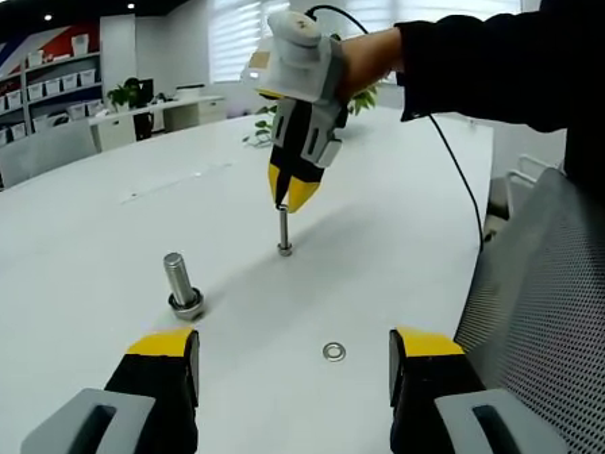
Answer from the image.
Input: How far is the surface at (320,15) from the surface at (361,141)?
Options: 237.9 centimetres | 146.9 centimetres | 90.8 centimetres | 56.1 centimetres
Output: 237.9 centimetres
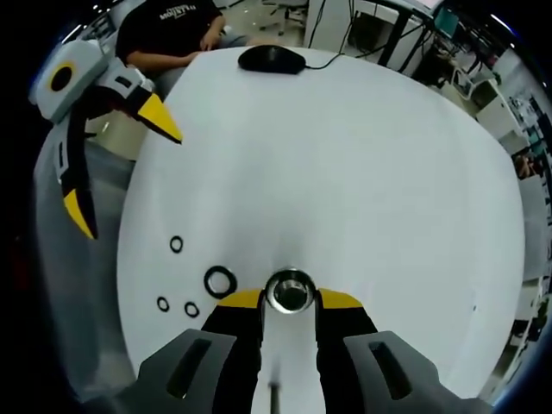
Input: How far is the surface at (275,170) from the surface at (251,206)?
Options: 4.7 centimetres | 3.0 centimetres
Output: 4.7 centimetres
